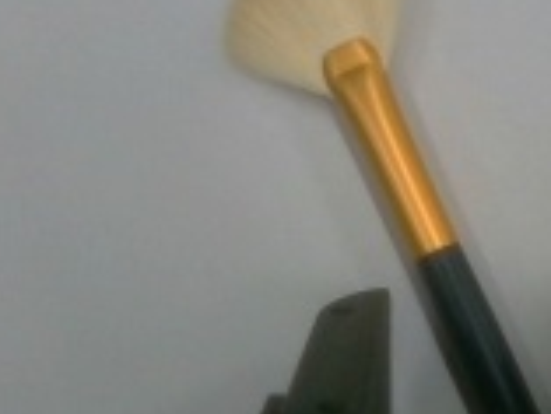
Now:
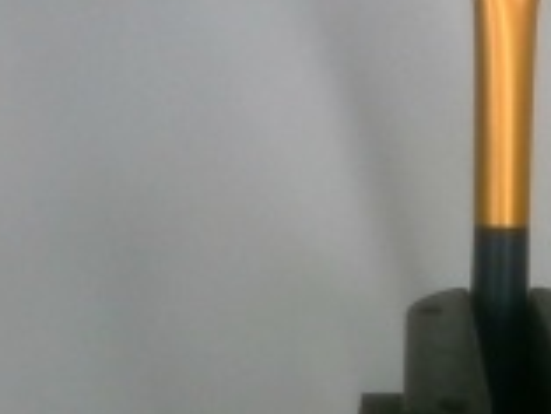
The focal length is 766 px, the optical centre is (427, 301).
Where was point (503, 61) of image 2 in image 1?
moved
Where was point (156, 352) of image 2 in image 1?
[140, 261]
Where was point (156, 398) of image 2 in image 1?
[139, 319]
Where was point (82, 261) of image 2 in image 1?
[48, 148]
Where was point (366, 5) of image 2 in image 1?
out of view
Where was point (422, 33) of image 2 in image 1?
out of view
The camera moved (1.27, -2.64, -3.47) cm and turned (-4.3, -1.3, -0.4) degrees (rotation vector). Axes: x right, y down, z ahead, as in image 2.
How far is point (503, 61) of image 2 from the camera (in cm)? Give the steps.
Same point in image 1: it moved, so can't triangulate
Depth ≈ 8.9 cm
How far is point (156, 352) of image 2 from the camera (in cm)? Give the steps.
Same point in image 1: (140, 261)
Lens distortion: small
Without the rotation = (140, 261) rotated by (4.3, 1.3, 0.4) degrees = (158, 202)
Parallax in y = 202 - 352 = -150 px
Pixels from centre = 202 - 301 = -99 px
Depth = (focal length · move down - pixels from centre · move ahead) / parallax = (766 · (-2.64) - (-99) · (-3.47)) / (-150) = (-2022.24 - 343.53) / (-150) = -2365.77 / (-150) = 15.8 cm
